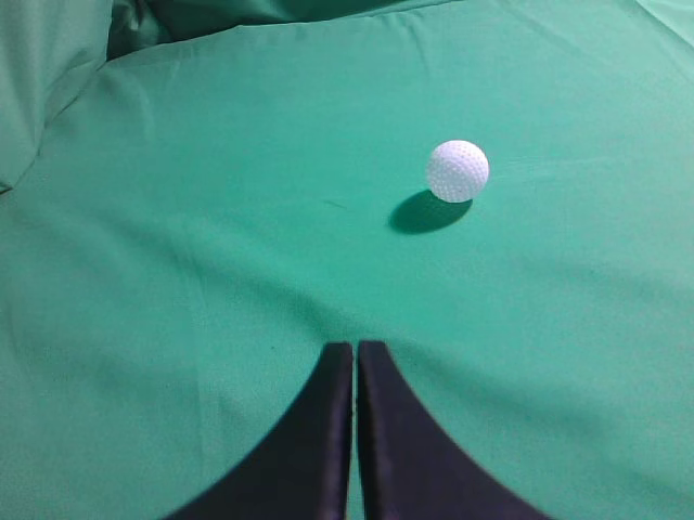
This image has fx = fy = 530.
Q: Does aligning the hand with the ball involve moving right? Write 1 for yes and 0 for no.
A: 1
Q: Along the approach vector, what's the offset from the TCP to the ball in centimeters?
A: Approx. 21.2cm.
